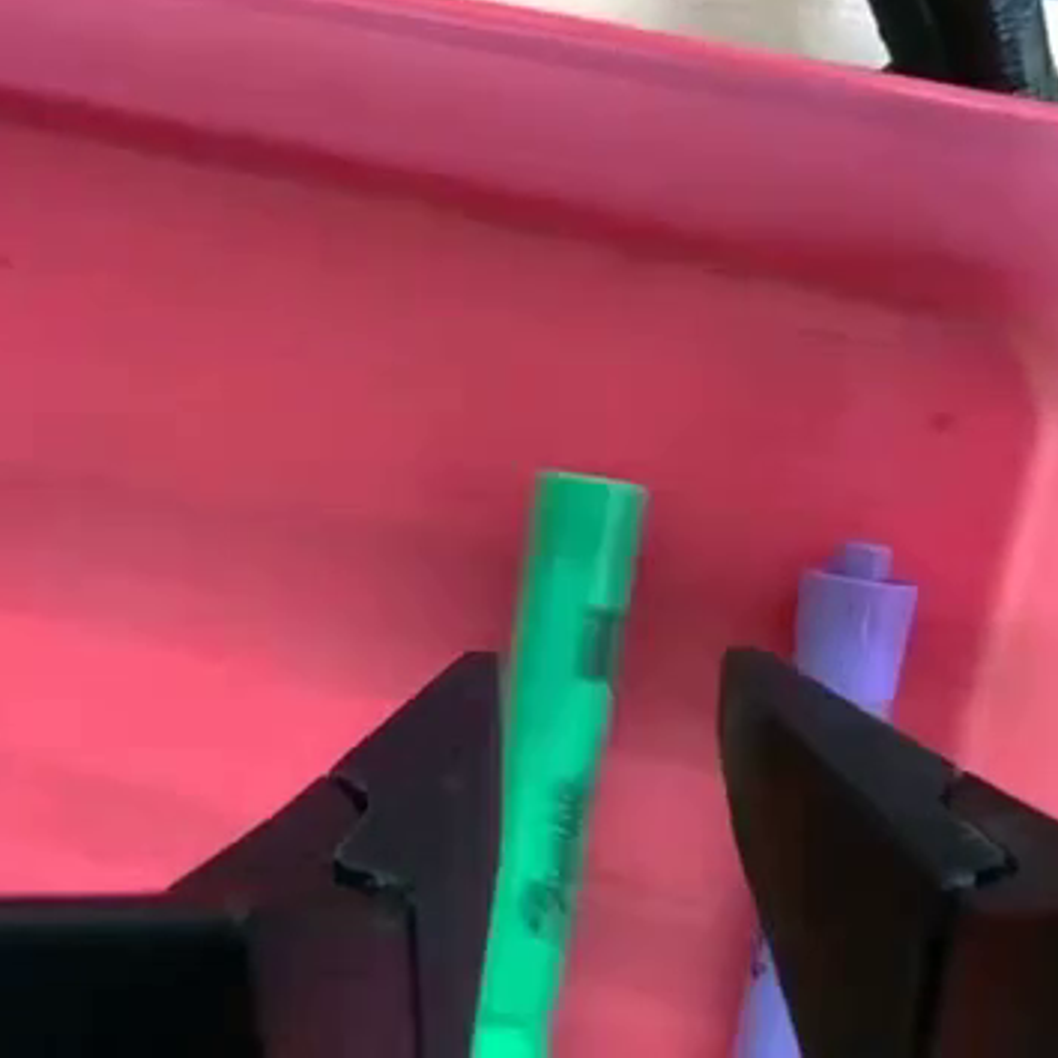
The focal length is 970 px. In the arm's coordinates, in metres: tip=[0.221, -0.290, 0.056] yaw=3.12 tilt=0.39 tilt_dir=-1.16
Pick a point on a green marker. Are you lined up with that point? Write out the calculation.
Green marker: at (569, 742)
Going straight down, the gripper lands at: (648, 623)
Error right in the picture ≈ -0.012 m
Error up in the picture ≈ -0.017 m
Picture right, in the arm's axes = (cos(yaw), sin(yaw)) = (cos(3.12), sin(3.12)) = (-1.000, 0.022)
Picture up, in the arm's axes = (-sin(yaw), cos(yaw)) = (-0.022, -1.000)
Move = error right × picture right + error up × picture up = -0.012 × (-1.000, 0.022) + (-0.017) × (-0.022, -1.000) = (0.012, 0.017) m
Target = tip + move = (0.221, -0.290) + (0.012, 0.017) = (0.233, -0.273) m
Distance to move = √(0.012² + 0.017²) = 0.021 m
Lined up (within 0.02 m)? 0.021 ≥ 0.02, so no
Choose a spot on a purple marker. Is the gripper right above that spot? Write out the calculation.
Purple marker: at (838, 647)
Going straight down, the gripper lands at: (648, 623)
Error right in the picture ≈ 0.030 m
Error up in the picture ≈ -0.001 m
Picture right, in the arm's axes = (cos(yaw), sin(yaw)) = (cos(3.12), sin(3.12)) = (-1.000, 0.022)
Picture up, in the arm's axes = (-sin(yaw), cos(yaw)) = (-0.022, -1.000)
Move = error right × picture right + error up × picture up = 0.030 × (-1.000, 0.022) + (-0.001) × (-0.022, -1.000) = (-0.030, 0.002) m
Target = tip + move = (0.221, -0.290) + (-0.030, 0.002) = (0.191, -0.288) m
Distance to move = √((-0.030)² + 0.002²) = 0.030 m
Lined up (within 0.02 m)? 0.030 ≥ 0.02, so no
